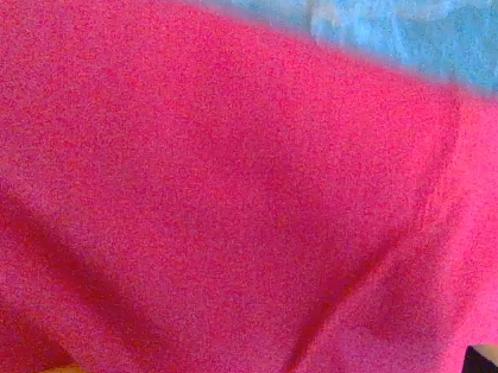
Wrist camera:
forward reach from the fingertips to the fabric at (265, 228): 1.9 cm
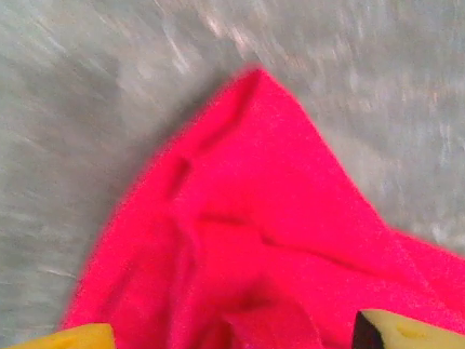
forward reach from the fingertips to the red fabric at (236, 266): 7.1 cm
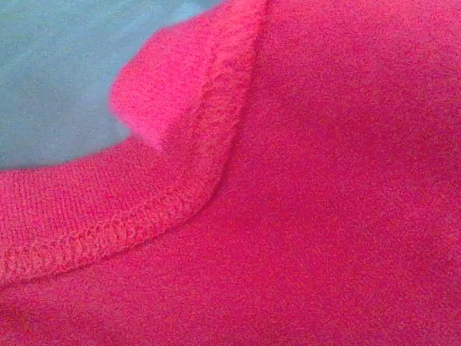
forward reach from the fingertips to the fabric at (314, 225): 1.5 cm
